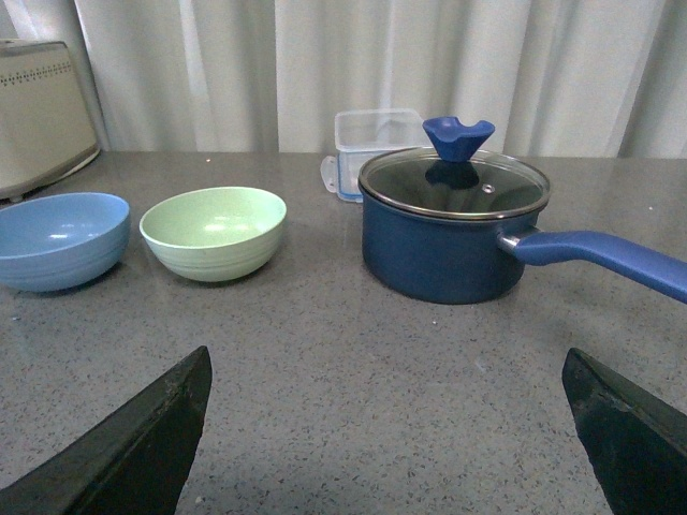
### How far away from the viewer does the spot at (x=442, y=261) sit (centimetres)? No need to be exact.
34

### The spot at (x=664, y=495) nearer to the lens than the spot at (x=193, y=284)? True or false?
true

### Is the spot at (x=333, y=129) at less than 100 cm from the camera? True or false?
true

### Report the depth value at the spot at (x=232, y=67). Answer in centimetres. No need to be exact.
68

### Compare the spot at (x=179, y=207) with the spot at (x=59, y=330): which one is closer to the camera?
spot at (x=59, y=330)

